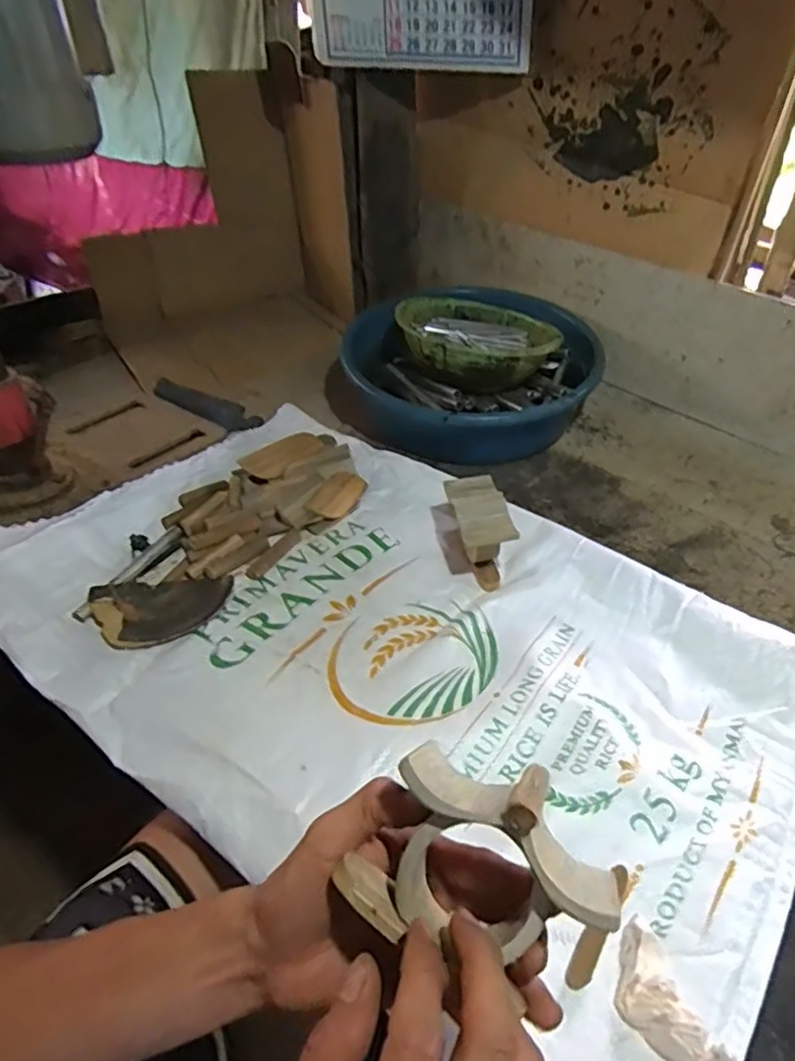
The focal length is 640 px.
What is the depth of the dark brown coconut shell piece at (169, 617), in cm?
59.8
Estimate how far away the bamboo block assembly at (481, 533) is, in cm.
66.5
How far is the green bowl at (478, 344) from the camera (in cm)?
88.3
